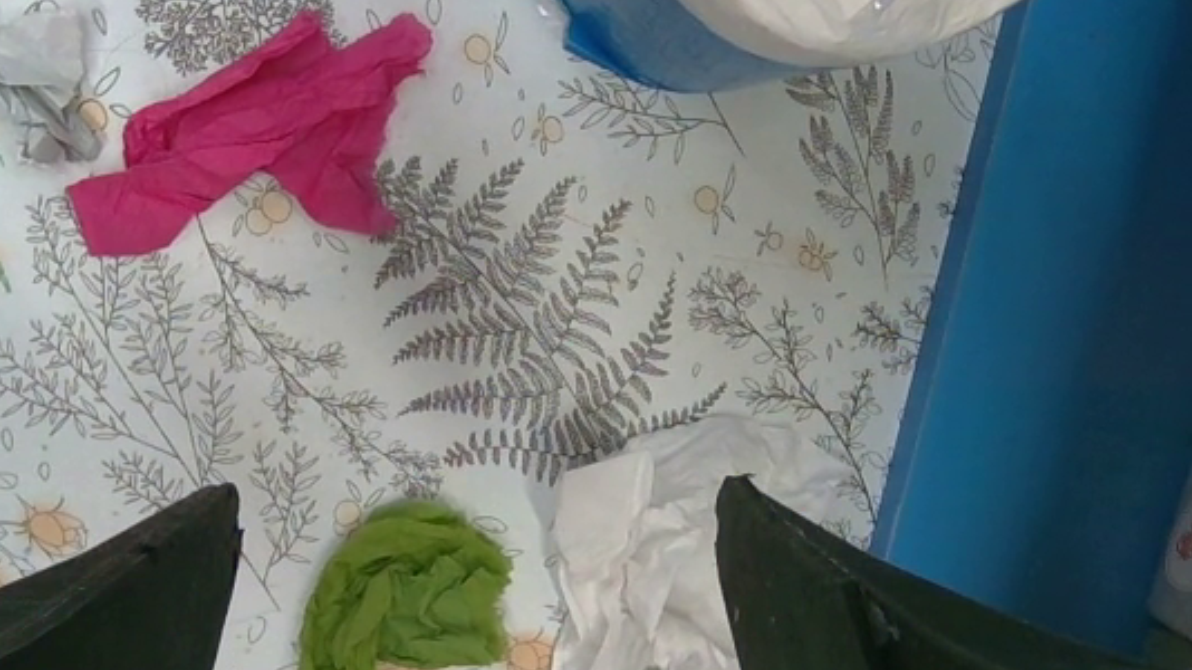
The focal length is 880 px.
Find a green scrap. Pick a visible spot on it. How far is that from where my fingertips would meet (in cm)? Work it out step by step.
Where the fingertips would meet: pixel (477, 504), depth ≈ 14.9 cm
Green scrap: pixel (407, 595), depth ≈ 29.7 cm
Forward = object depth - fingertip depth = 29.7 - 14.9 = 14.8 cm
Right of the fingertips ≈ -2.5 cm
Down from the fingertips ≈ 5.0 cm
Total distance = sqrt(forward^2 + right^2 + down^2) = sqrt(14.8^2 + (-2.5)^2 + 5.0^2) = 15.8 cm
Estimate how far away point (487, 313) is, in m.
0.291
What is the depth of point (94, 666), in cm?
9.4
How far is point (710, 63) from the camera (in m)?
0.229
